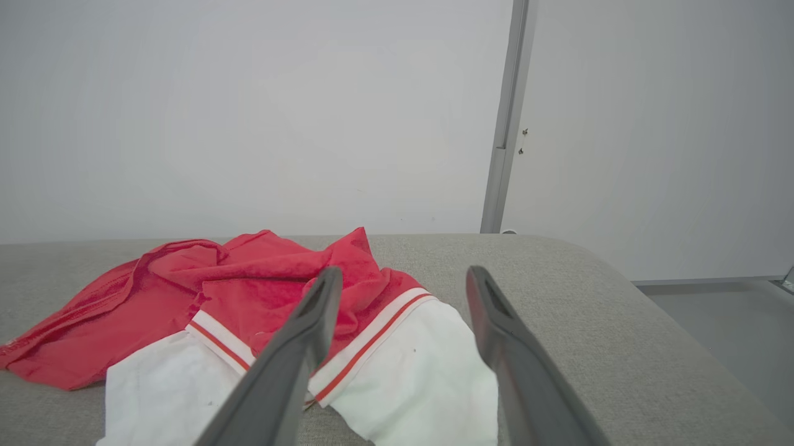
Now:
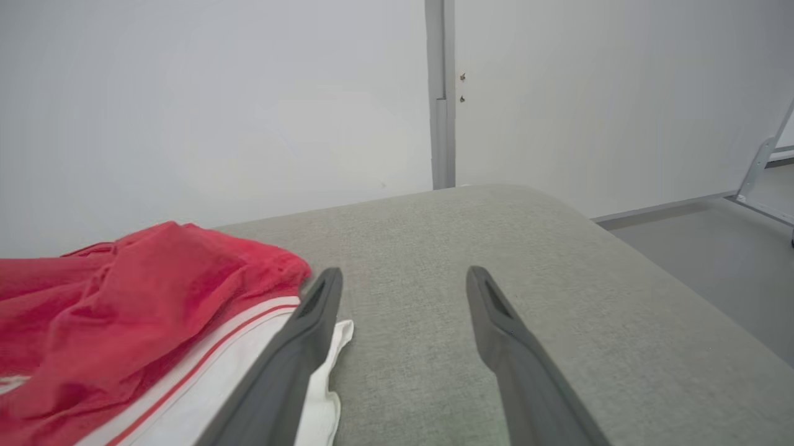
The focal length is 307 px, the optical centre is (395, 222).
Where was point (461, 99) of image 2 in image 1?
[520, 151]
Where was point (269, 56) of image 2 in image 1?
[357, 93]
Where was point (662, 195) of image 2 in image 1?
[705, 269]
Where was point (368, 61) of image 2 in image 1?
[442, 108]
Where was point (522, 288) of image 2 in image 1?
[575, 345]
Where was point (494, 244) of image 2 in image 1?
[548, 299]
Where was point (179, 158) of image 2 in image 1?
[261, 169]
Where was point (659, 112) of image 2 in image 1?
[712, 187]
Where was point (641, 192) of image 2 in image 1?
[684, 263]
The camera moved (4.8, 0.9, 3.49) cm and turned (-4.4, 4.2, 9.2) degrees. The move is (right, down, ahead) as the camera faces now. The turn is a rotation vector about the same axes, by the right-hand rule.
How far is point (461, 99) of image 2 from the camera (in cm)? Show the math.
Match in image 1: (520, 151)
Lens distortion: small
With the camera's turn undone = (520, 151) rotated by (4.4, -4.2, -9.2) degrees = (482, 110)
Parallax in x = 482 − 461 = 21 px
Pixels from centre = 482 − 395 = 87 px
Depth = (focal length × move right − pixels from centre × move ahead) / parallax = (307 × 4.8 − 87 × 3.49) / 21 = (1473.6 − 303.63) / 21 = 1169.97 / 21 = 55.7 cm
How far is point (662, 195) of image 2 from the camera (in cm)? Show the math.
Match in image 1: (705, 269)
Lens distortion: too large to triangulate
Depth ≈ 83.8 cm
